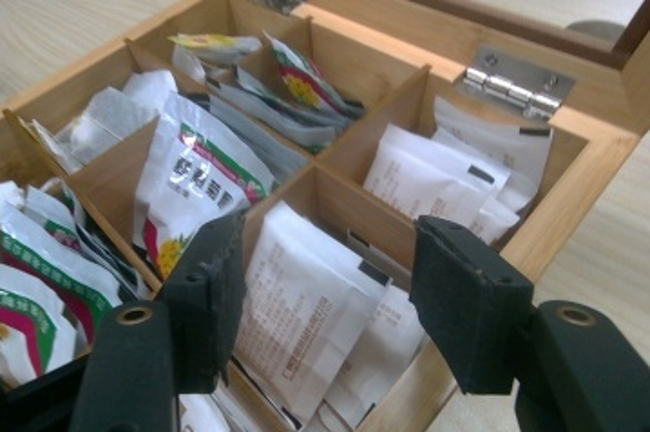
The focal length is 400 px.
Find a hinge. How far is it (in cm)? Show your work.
Pixel: (502, 76)
Edge pixels: (470, 67), (562, 102)
Apparent span = √((562 − 470)² + (102 − 67)²) = 98 px
Physical span ≈ 3.7 cm
Distance = focal length × physical span / apparent span = 400 × 3.7 / 98 = 15.1 cm
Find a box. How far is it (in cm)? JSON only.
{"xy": [393, 60], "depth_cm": 17.6}
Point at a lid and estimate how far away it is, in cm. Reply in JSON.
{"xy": [621, 69], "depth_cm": 13.2}
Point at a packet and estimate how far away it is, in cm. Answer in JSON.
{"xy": [4, 308], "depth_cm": 13.4}
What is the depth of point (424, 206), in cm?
15.9
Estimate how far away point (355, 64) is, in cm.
19.3
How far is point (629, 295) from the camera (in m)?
0.177
